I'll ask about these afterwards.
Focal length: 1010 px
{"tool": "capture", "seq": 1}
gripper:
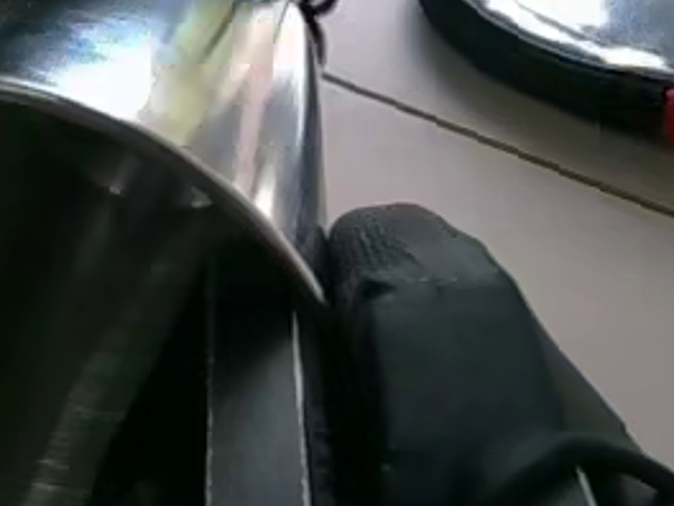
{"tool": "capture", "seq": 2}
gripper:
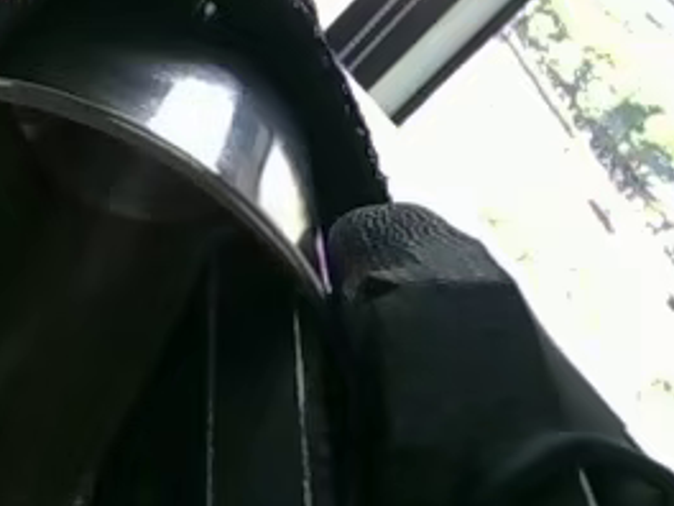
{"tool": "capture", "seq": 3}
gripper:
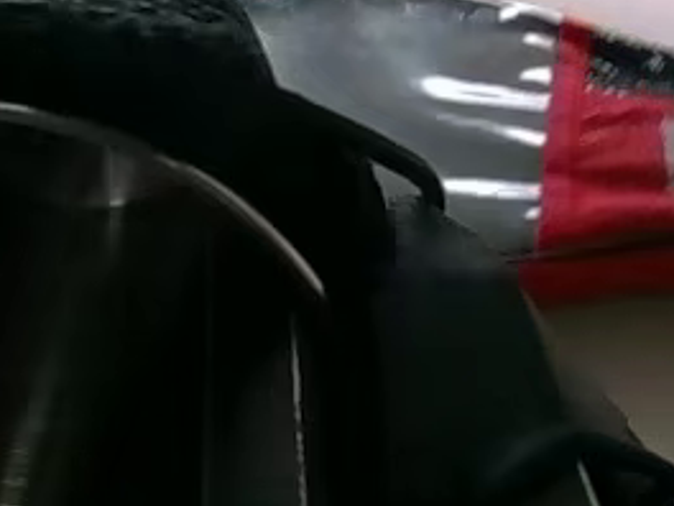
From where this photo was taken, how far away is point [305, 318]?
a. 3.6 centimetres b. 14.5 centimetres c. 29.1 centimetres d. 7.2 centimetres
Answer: d.
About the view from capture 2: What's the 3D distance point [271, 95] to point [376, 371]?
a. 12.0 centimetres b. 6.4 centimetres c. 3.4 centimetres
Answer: c.
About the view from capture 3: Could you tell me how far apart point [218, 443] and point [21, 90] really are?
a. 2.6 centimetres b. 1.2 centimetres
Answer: a.
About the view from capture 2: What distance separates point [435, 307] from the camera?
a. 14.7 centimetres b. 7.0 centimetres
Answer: b.
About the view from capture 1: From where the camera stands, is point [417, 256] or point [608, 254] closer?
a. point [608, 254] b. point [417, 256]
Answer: b.
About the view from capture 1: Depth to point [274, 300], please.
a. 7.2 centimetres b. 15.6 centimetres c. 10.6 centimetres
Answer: a.
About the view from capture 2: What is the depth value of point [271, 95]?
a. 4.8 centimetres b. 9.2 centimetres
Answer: b.
